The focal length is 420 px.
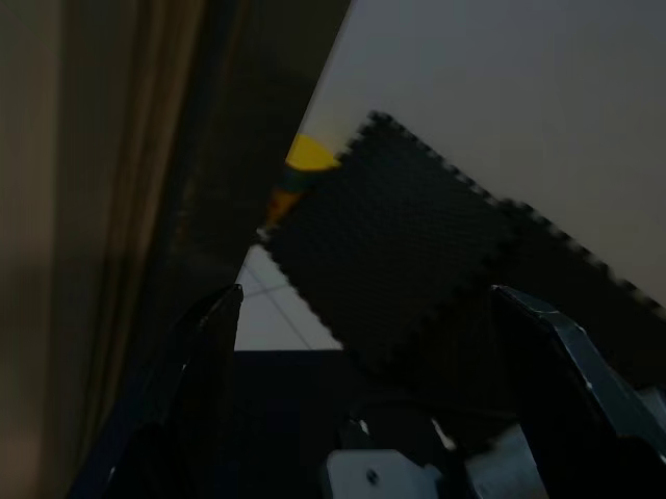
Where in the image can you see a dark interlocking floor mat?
(395, 260)

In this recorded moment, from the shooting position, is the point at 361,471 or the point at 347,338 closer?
the point at 361,471

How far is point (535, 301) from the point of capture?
97mm

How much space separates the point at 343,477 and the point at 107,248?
17.9 centimetres

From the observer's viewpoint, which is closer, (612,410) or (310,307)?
(612,410)

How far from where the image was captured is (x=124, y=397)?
0.070m

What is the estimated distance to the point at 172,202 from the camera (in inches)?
3.86

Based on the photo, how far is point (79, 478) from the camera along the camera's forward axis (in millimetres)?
59

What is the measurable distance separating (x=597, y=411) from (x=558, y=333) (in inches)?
0.68

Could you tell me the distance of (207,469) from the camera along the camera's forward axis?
0.258 ft

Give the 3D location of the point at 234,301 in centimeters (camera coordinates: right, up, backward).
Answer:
(-2.7, -1.2, -10.6)

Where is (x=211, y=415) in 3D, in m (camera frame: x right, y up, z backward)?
(-0.026, -0.033, -0.084)

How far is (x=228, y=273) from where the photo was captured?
0.388ft

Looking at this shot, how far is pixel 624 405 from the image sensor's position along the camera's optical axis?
0.068 m

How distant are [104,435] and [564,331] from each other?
3.30 inches

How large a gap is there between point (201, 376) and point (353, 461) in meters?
0.178

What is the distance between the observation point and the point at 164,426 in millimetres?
65
